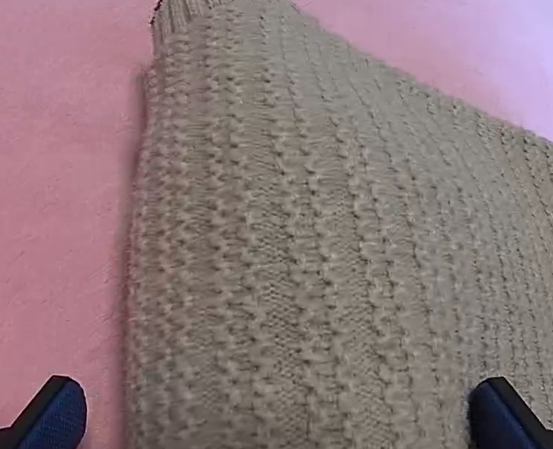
Question: Can you tell if the spot at pixel [142, 127] is more than 0.29 metres away from the camera?
Answer: no

Question: Which is farther from the spot the photo was taken from, the spot at pixel [8, 236] or the spot at pixel [476, 38]?
Answer: the spot at pixel [476, 38]

Question: Which has more distance from the camera: the spot at pixel [67, 277] or the spot at pixel [116, 163]?
Answer: the spot at pixel [116, 163]

Question: Could you estimate how far the spot at pixel [82, 363] is from the camera?
Answer: approx. 0.133 metres

Question: What's the distance between the spot at pixel [291, 130] and the spot at pixel [142, 127]?
Answer: approx. 0.074 metres

Question: Tell me how far into the scene the spot at pixel [291, 130] sits, measured from the camera.
Answer: approx. 0.151 metres

Question: If I drew a straight line from the spot at pixel [116, 163] to the spot at pixel [476, 38], how long would it be?
Answer: approx. 0.340 metres

